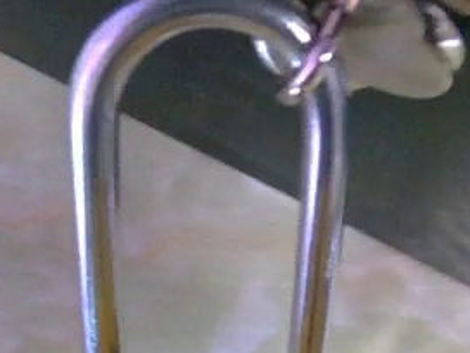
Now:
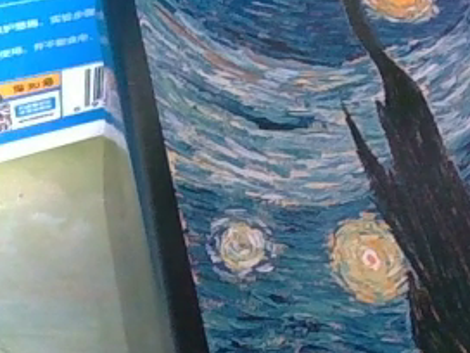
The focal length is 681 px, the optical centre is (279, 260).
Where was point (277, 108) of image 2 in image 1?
out of view
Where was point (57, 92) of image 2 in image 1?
out of view
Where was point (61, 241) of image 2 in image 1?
out of view
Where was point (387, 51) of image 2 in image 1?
out of view
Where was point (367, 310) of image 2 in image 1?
out of view
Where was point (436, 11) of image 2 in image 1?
out of view
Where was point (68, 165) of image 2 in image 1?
out of view
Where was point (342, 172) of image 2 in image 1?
out of view
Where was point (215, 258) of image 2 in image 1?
out of view
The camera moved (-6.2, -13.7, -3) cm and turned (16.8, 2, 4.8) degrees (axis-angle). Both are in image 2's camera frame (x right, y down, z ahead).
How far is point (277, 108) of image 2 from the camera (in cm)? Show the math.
Same point in image 1: out of view, so can't triangulate
Depth: about 12.1 cm
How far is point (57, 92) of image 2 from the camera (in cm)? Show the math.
Same point in image 1: out of view, so can't triangulate
Depth: about 17.0 cm
